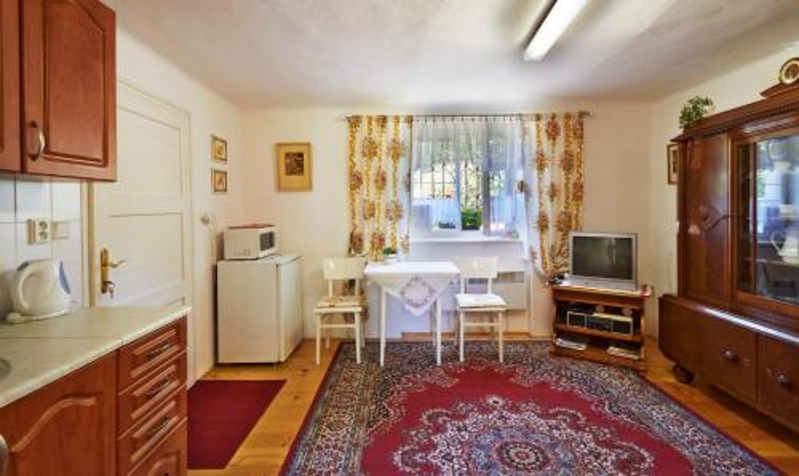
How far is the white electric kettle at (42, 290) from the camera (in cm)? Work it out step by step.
Opposite edges: (10, 290), (71, 290)
Actual size ≈ 22.9 cm
Apparent size = 71 - 10 = 61 px
Focal length ≈ 420 px
Depth = focal length × actual size / apparent size = 420 × 22.9 / 61 = 157.7 cm
